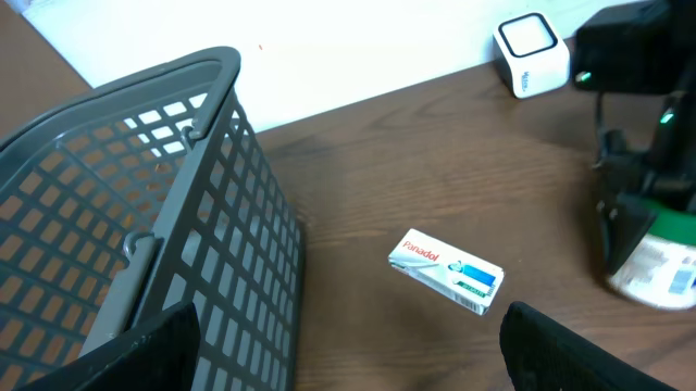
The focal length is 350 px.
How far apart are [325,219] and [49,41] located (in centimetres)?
57.4

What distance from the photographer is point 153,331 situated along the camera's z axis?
75mm

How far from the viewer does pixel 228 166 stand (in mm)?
305

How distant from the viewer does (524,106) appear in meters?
0.563

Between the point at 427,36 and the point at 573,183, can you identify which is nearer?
the point at 573,183

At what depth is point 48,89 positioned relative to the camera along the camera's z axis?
0.569 metres

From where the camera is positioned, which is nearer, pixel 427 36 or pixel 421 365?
pixel 421 365

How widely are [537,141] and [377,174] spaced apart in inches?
9.39

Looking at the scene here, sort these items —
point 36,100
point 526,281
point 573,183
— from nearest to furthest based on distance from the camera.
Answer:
point 526,281
point 573,183
point 36,100

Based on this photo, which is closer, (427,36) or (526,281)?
(526,281)

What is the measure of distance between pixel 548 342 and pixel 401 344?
337mm

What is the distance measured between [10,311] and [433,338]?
403 mm

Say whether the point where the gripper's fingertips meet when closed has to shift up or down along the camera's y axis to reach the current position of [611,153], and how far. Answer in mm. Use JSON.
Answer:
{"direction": "up", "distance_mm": 70}

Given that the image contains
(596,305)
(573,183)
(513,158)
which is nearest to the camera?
(596,305)

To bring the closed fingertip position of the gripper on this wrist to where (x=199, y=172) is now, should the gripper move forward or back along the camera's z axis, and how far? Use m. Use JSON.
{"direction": "forward", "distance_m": 0.143}

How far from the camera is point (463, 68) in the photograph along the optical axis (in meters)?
0.683

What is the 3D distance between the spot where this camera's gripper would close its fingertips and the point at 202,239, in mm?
183

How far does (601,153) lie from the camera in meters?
0.319

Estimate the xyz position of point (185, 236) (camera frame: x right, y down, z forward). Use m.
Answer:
(-0.102, 0.025, 0.217)

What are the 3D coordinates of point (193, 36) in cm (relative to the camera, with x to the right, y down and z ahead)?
(-28.1, -28.4, 62.5)

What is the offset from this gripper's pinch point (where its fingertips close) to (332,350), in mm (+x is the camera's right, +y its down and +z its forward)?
(-20, 144, 307)

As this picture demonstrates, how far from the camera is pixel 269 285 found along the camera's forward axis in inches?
13.63

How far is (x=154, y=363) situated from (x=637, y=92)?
36.8 cm

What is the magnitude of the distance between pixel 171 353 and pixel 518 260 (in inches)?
15.75

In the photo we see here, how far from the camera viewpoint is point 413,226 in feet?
1.575

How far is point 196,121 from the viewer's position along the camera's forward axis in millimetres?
262

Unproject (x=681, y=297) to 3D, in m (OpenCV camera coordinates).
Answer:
(0.271, 0.084, 0.287)
